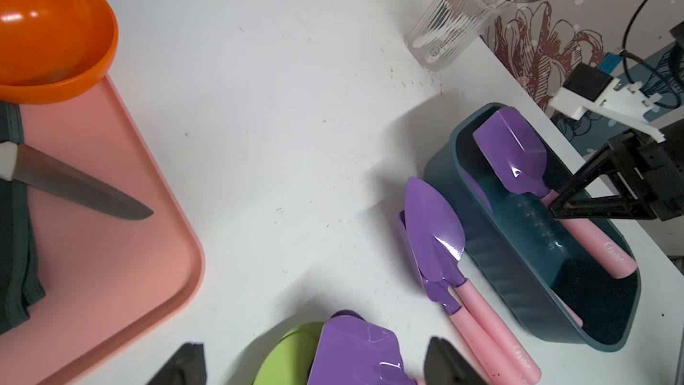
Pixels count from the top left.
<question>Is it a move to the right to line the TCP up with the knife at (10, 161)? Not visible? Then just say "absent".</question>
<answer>no</answer>
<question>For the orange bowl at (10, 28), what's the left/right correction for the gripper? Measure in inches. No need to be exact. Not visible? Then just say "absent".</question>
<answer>9 inches left</answer>
